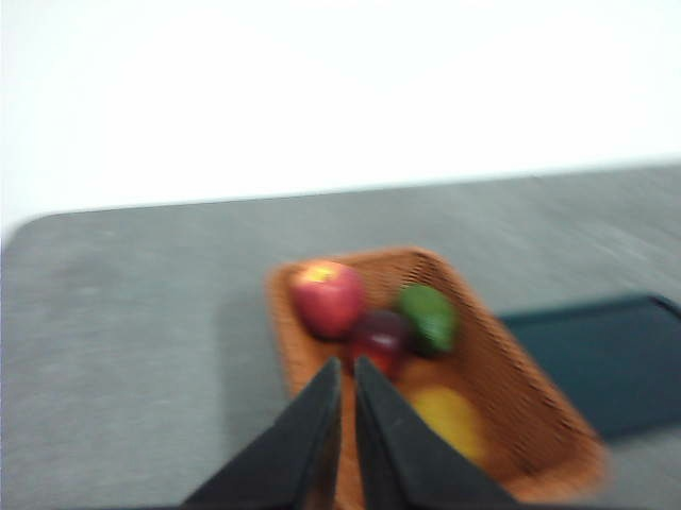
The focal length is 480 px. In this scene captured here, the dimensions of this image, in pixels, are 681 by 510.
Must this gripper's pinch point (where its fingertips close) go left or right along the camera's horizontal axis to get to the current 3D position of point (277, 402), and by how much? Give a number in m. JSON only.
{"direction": "left", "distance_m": 0.065}

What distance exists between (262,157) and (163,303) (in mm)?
304

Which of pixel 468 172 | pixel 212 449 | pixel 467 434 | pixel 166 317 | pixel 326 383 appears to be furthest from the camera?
pixel 468 172

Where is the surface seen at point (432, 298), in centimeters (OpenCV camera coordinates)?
(8.1, 4.1, 46.8)

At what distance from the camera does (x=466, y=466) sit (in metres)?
0.07

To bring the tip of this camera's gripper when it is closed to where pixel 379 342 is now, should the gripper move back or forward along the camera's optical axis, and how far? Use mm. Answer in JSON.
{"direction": "forward", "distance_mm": 292}

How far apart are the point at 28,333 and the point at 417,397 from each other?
1.338 feet

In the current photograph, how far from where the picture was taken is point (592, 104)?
0.87 metres

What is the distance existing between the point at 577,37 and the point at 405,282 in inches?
21.54

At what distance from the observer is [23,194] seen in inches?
27.47

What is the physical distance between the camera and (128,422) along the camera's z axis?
16.22 inches

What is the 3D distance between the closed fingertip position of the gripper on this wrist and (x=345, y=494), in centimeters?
24.2

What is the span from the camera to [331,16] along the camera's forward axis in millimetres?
676

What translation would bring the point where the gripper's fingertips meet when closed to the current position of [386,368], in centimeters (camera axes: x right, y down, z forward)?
(3.2, 6.8, 29.4)

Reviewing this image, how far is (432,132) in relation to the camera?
812mm

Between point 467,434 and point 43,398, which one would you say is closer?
point 467,434

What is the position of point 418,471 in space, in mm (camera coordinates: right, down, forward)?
(11, 33, 74)

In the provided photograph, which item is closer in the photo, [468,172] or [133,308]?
[133,308]

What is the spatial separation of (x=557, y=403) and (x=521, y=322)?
0.607 feet

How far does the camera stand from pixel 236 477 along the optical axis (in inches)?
2.89

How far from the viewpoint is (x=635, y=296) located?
1.922 feet

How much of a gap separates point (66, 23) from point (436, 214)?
0.56 metres

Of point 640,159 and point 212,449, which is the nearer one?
point 212,449

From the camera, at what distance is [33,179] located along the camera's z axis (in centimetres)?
69.0

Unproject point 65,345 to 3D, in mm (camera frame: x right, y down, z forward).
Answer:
(-285, 91, 489)

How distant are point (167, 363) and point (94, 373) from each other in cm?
6.6

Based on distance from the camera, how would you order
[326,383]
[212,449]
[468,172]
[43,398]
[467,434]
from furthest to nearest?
[468,172] → [43,398] → [212,449] → [467,434] → [326,383]
